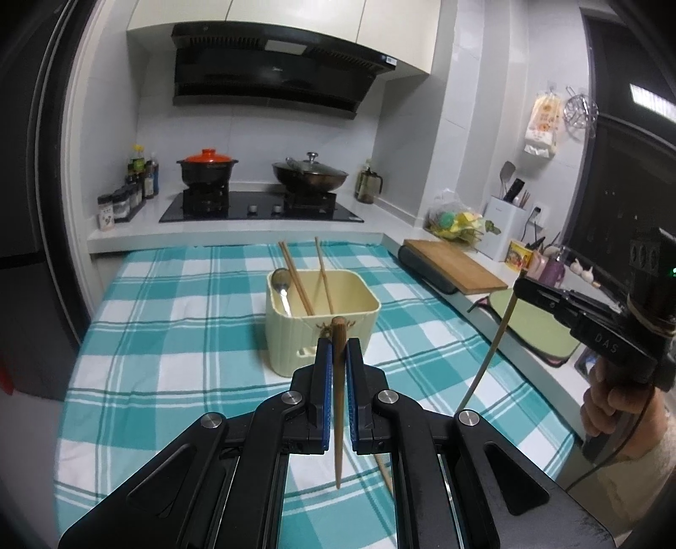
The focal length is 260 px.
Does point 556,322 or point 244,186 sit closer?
point 556,322

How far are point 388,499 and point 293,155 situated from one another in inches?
53.36

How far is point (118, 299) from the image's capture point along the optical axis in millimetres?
432

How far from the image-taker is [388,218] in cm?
112.5

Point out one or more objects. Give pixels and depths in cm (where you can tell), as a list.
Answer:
- black extractor hood (271, 70): 79.4 cm
- orange lid (208, 158): 79.7 cm
- teal-and-white checked cloth (178, 321): 43.4 cm
- glass lid (318, 167)
- black hob (258, 208): 92.4 cm
- wooden chopping board (454, 264): 72.3 cm

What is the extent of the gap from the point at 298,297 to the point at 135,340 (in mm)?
319

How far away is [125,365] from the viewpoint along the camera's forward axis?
0.308 metres

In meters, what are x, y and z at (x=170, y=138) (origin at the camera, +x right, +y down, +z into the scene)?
(-0.774, -0.660, 0.904)

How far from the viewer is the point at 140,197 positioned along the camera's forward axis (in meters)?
0.792

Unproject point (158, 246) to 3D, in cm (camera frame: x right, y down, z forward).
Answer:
(-52.1, -9.8, 63.6)

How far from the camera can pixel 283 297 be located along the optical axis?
1.353 ft

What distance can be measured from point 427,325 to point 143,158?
1270 millimetres

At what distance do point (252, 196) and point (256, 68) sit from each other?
0.582 m

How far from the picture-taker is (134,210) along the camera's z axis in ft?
2.382

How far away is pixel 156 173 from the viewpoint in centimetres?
90.7

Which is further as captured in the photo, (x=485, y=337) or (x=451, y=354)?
(x=485, y=337)

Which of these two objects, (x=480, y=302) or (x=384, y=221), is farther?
(x=384, y=221)

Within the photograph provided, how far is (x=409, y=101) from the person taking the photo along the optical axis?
1004 millimetres
